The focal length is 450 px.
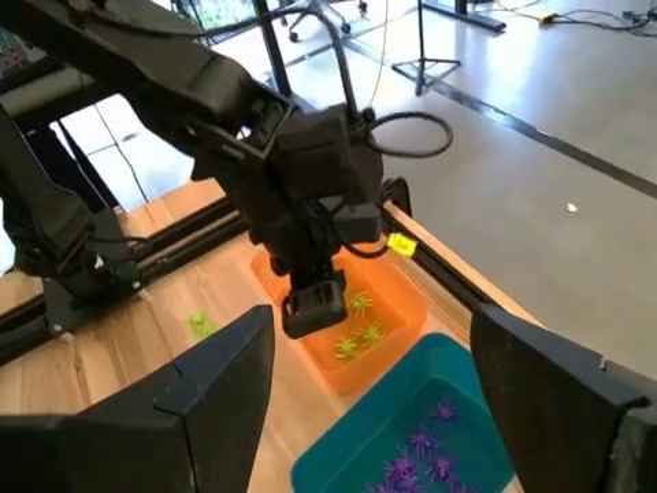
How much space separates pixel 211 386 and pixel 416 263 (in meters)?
0.494

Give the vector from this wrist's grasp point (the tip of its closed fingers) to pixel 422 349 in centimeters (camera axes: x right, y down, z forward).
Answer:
(7.6, 7.9, 30.6)

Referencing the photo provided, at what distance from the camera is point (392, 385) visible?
1.334 feet

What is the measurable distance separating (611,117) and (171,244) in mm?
2156

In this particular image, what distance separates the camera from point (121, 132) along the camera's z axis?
9.016 ft

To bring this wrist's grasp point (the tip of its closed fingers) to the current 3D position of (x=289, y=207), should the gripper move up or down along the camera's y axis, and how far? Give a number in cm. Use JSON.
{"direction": "up", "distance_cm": 5.1}

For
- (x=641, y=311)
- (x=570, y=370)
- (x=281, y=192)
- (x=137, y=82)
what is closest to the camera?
(x=570, y=370)

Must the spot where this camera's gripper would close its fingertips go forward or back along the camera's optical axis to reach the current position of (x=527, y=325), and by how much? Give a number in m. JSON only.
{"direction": "back", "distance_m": 0.019}

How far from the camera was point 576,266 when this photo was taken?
1.512 metres

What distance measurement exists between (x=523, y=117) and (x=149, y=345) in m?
2.138

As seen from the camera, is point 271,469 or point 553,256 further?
point 553,256

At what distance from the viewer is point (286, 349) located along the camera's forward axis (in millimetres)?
507

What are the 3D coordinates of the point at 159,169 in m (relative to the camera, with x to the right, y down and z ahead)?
(-0.901, -0.412, 2.380)

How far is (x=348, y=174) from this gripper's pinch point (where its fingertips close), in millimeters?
222

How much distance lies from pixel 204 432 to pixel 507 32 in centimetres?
329.3

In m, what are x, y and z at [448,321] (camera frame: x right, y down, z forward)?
(0.132, 0.082, 0.485)

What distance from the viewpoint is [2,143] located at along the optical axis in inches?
16.82

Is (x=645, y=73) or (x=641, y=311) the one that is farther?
(x=645, y=73)

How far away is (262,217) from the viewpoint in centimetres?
37.2

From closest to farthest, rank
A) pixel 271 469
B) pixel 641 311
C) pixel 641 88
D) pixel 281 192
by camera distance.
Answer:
pixel 281 192 < pixel 271 469 < pixel 641 311 < pixel 641 88

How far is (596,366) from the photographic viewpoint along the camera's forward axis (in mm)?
72

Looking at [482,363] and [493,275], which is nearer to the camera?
[482,363]

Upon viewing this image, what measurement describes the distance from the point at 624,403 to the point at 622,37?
318.3cm

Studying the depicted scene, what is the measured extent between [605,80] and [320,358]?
247.3 centimetres

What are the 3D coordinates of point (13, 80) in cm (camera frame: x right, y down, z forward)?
(-58.5, -30.8, 82.5)

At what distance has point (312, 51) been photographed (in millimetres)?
3108

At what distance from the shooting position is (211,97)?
0.310m
